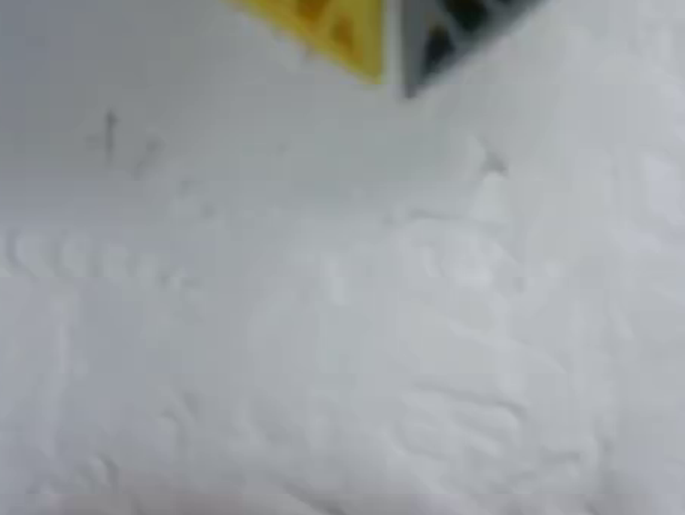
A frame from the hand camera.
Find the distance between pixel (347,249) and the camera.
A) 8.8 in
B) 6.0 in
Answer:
B
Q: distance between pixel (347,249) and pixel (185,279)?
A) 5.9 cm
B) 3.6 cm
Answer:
B
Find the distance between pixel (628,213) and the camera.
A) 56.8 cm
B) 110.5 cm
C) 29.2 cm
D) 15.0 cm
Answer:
D
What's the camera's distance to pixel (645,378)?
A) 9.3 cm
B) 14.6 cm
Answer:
B
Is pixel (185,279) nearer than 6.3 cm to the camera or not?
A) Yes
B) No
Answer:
B
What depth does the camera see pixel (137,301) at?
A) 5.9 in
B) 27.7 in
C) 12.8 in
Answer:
A
